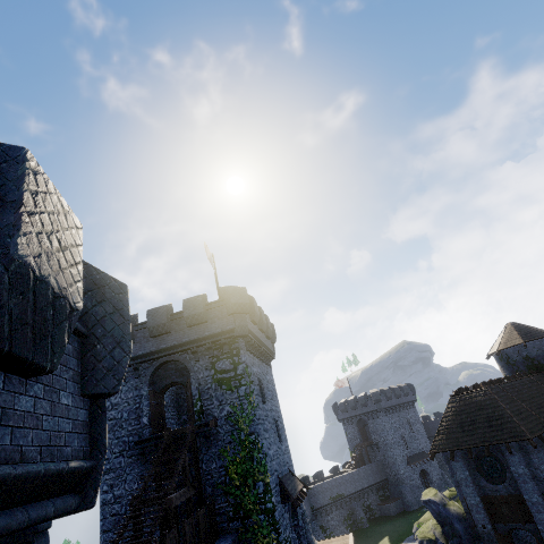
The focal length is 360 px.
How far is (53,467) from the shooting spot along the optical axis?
385 centimetres

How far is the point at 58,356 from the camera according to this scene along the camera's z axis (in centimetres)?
374

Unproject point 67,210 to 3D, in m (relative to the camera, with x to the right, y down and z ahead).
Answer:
(-2.32, -0.71, 4.07)

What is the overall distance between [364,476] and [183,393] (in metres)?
41.3

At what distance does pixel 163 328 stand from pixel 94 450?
19.1 metres

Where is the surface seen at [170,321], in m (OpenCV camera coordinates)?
(-6.69, 3.20, 23.99)

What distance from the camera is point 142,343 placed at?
23756 millimetres

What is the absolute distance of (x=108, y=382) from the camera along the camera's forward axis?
5282 millimetres

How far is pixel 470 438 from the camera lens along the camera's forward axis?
82.1ft

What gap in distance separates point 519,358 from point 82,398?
127 feet

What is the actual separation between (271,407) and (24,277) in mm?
25590

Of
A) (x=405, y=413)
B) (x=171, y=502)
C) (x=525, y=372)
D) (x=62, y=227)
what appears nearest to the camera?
(x=62, y=227)

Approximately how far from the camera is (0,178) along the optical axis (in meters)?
3.11

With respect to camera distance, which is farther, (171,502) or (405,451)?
(405,451)

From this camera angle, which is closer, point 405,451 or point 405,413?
point 405,451

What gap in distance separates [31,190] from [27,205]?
7.6 inches

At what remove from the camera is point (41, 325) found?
3.35 meters

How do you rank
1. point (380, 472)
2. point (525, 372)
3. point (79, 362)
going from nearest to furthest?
1. point (79, 362)
2. point (525, 372)
3. point (380, 472)

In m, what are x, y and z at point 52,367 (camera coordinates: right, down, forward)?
(-2.20, 0.95, 3.67)

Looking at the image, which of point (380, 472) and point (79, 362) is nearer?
point (79, 362)

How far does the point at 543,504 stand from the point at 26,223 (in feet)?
95.5

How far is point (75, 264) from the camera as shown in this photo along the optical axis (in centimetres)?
404

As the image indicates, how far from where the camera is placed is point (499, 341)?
35.9 m
